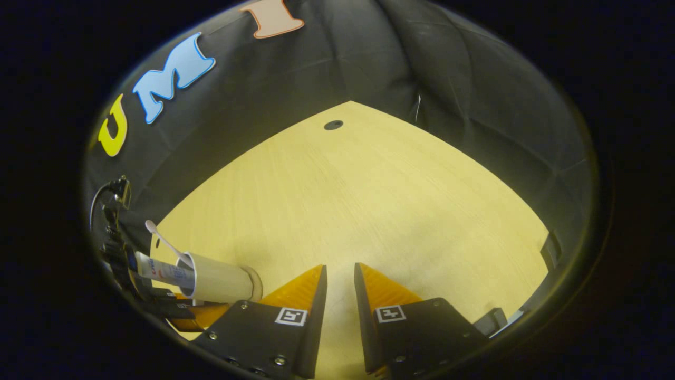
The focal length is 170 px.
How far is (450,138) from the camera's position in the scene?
44.3cm

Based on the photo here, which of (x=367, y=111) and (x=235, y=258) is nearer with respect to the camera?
(x=235, y=258)

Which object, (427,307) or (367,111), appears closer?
(427,307)

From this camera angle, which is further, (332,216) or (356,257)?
(332,216)

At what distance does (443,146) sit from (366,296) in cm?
33.9

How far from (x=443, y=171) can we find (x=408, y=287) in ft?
0.713

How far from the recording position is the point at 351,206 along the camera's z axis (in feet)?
0.902

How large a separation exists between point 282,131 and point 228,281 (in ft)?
1.654

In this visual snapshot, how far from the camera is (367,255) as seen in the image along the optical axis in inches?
8.74

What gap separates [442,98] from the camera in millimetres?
343

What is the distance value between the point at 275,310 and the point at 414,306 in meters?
0.075

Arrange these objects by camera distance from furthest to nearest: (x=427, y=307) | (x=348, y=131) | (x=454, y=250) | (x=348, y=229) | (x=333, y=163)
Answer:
(x=348, y=131), (x=333, y=163), (x=348, y=229), (x=454, y=250), (x=427, y=307)

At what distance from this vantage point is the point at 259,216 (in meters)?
0.319

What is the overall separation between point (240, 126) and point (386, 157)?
0.435 m

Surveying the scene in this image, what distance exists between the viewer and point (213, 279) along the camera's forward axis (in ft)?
0.511

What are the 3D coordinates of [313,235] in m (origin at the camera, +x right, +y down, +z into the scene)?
(-0.029, 0.049, 0.263)

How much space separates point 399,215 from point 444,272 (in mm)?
114

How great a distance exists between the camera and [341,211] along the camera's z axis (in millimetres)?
274

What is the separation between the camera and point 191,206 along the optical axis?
45.8cm

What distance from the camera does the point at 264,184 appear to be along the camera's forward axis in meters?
0.372

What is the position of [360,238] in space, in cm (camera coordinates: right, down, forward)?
(3.9, 5.1, 23.9)

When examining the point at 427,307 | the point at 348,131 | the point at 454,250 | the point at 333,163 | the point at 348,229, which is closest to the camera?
the point at 427,307

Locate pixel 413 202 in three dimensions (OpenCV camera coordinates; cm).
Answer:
(12.1, -0.6, 24.1)
